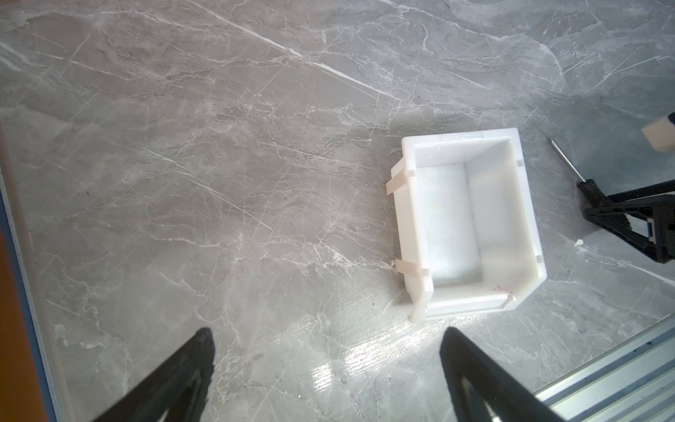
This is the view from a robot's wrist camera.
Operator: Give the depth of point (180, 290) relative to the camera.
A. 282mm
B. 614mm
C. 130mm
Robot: A. 282mm
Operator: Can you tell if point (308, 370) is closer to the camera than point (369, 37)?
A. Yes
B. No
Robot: A. Yes
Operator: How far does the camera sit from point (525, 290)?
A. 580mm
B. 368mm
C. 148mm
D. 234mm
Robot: D. 234mm
